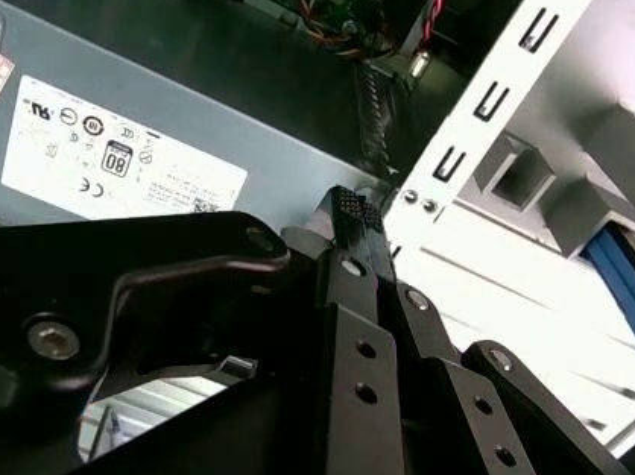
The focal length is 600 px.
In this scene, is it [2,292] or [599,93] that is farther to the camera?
[599,93]

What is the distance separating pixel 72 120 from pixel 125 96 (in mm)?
21

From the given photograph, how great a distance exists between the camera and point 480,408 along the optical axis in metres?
0.096

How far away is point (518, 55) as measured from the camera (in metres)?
0.168

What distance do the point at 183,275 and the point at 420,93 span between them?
0.698 ft

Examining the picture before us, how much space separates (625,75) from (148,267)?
0.330 m

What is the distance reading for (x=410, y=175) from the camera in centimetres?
18.8

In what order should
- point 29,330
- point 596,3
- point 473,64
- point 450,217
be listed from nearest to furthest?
point 29,330, point 473,64, point 596,3, point 450,217

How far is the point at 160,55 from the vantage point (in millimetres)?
203

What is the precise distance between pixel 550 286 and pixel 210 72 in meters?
0.302

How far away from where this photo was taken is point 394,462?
0.240 feet

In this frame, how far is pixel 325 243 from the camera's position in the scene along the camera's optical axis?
5.56 inches

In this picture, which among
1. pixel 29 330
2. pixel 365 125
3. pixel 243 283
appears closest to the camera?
pixel 29 330

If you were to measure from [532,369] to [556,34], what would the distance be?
13.63 inches

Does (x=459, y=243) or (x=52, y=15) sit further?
(x=459, y=243)

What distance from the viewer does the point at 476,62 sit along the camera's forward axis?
176 millimetres

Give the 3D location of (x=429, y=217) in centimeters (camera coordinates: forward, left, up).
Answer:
(19.5, -3.6, 0.6)

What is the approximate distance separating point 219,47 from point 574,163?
0.234 meters

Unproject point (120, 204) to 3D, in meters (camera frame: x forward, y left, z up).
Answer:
(0.213, 0.070, 0.012)

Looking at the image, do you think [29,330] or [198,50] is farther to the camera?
[198,50]

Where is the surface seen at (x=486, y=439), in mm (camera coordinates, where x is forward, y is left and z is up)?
(85, -24, -29)

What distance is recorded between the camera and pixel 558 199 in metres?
0.378

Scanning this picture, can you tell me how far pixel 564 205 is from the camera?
1.232ft
